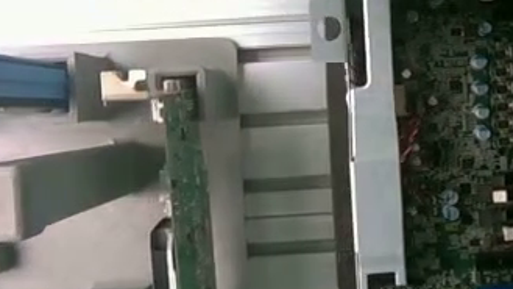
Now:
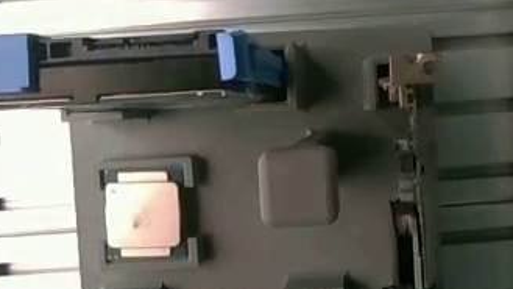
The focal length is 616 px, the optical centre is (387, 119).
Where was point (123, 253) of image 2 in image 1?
out of view
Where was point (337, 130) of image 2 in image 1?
[138, 141]
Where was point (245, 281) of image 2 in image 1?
out of view
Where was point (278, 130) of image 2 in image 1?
[82, 140]
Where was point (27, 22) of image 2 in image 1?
out of view
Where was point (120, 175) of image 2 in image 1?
out of view
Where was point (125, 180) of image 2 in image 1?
out of view
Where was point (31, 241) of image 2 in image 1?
out of view
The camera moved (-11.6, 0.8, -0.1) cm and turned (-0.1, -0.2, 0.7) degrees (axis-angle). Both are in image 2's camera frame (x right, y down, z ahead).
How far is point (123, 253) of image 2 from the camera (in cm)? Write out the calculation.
Same point in image 1: out of view, so can't triangulate
Estimated depth ≈ 35.4 cm
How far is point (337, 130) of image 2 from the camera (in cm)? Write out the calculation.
Same point in image 1: (138, 141)
Lens distortion: small
With the camera's turn undone = (138, 141) rotated by (0.1, 0.2, -0.7) degrees = (141, 143)
Shift in x = 141 - 337 = -196 px
Pixels from centre = 141 - 387 = -246 px
Depth = (focal length · move right - pixels from centre · move ahead) / shift = (616 · (-11.6) - (-246) · (-0.1)) / (-196) = (-7145.6 - 24.6) / (-196) = -7170.2 / (-196) = 36.6 cm
